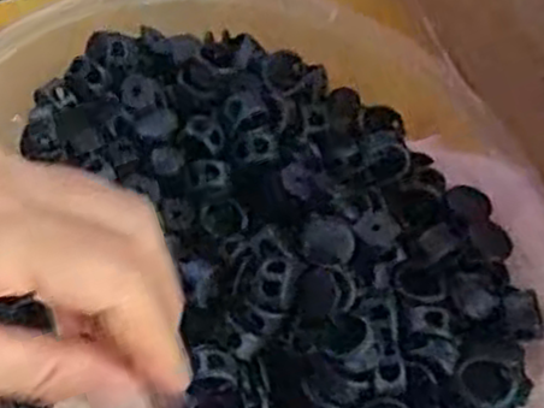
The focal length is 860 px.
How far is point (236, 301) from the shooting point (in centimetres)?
29.7

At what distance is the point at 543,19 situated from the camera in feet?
1.21

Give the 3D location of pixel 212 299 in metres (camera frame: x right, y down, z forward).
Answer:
(-0.021, 0.033, 0.300)

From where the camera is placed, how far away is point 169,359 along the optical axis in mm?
229

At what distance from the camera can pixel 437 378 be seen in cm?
29.8

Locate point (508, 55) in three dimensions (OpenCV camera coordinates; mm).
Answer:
(88, -57, 390)

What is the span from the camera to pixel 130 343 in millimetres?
218

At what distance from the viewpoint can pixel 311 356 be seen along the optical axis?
29.8 cm

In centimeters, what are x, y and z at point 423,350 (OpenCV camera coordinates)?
(4.6, 4.8, 29.8)

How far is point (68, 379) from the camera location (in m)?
0.22

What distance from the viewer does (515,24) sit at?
38.2cm

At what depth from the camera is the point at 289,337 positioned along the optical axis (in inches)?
11.71
